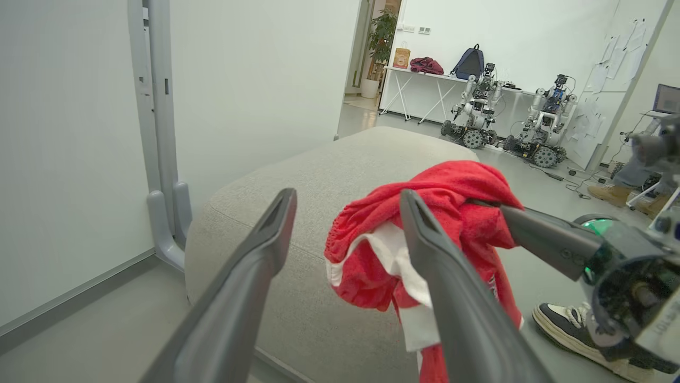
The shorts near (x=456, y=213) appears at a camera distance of 15.1 centimetres.
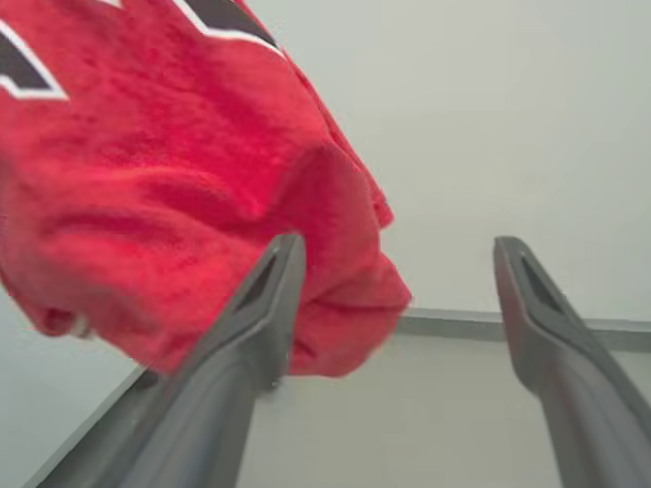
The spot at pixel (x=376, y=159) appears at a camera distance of 72.4 centimetres.
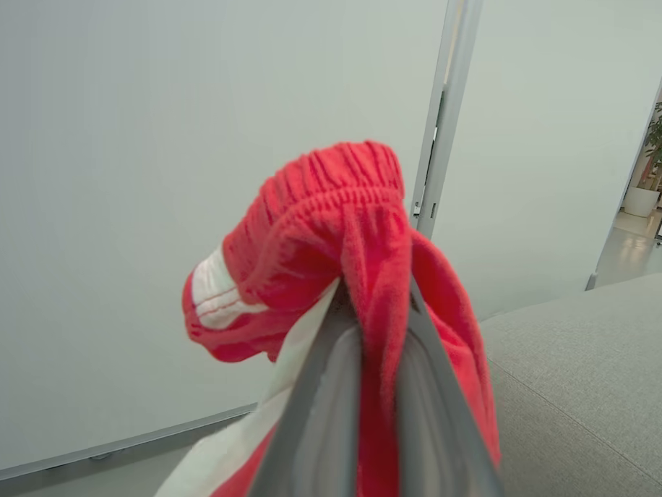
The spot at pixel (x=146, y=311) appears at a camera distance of 61.5 centimetres.
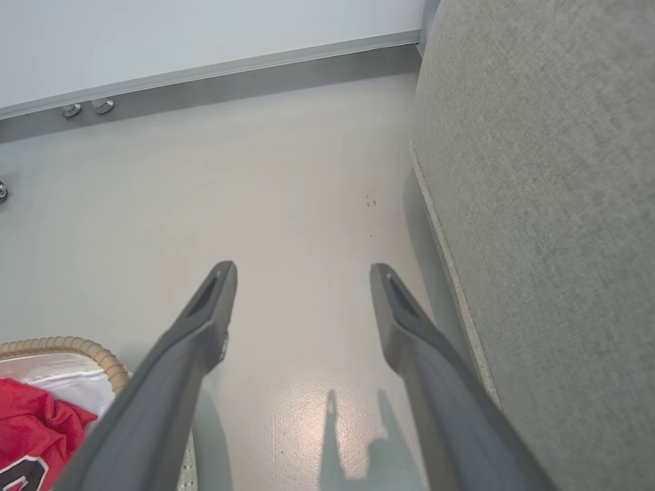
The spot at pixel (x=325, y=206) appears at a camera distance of 48.5 centimetres.
